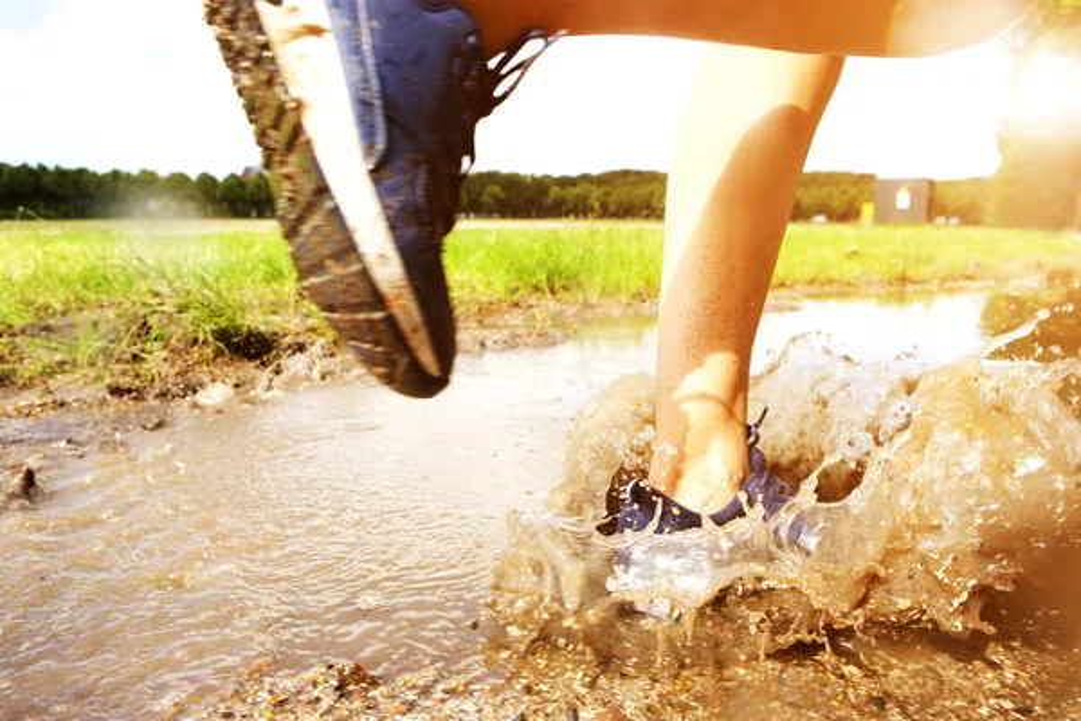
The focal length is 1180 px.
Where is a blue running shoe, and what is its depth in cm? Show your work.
Location: (687, 518)
Opposite edges: (617, 523), (784, 482)
Apparent size = √((784 - 617)² + (523 - 482)²) = 172 px
Physical size ≈ 13.0 cm
Depth = focal length × physical size / apparent size = 1180 × 13.0 / 172 = 89.2 cm
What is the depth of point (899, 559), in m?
0.87
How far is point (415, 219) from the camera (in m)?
0.70
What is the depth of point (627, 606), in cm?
81.8
